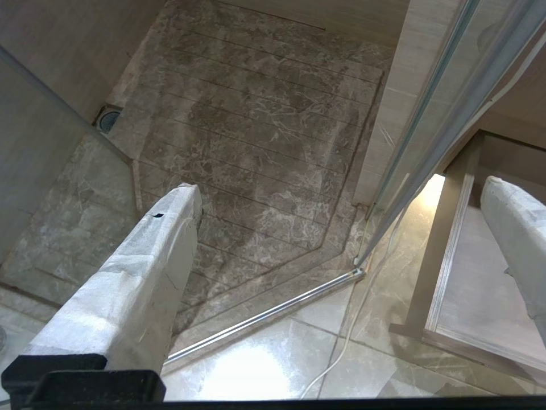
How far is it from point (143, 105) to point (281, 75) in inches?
15.31

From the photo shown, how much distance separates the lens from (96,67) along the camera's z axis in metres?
1.014

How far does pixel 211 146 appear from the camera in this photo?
3.291 ft

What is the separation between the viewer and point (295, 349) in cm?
84.6

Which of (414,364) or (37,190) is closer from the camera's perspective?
(414,364)

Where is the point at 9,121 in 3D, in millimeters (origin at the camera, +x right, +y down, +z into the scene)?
(-527, -169, 804)

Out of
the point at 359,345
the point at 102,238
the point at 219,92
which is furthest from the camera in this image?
the point at 219,92

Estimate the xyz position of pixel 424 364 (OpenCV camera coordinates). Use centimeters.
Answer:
(34.9, 36.7, 81.8)

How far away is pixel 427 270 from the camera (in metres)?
0.596

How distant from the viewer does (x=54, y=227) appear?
952 mm

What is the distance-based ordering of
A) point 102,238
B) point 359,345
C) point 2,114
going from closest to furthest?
point 2,114 < point 359,345 < point 102,238

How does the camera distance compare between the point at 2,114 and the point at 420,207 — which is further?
the point at 420,207

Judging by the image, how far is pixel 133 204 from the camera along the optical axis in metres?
0.953

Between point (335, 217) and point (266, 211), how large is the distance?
17.5 centimetres

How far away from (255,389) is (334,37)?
38.37 inches

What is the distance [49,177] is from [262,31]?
2.303ft

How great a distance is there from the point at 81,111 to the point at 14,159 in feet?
0.685

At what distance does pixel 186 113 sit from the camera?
40.87 inches

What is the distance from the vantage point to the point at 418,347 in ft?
2.712

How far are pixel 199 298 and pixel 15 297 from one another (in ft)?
1.342

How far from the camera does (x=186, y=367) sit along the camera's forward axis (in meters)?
0.846

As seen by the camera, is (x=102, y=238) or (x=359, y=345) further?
(x=102, y=238)

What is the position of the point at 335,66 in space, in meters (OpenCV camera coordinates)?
(0.183, -0.400, 1.065)
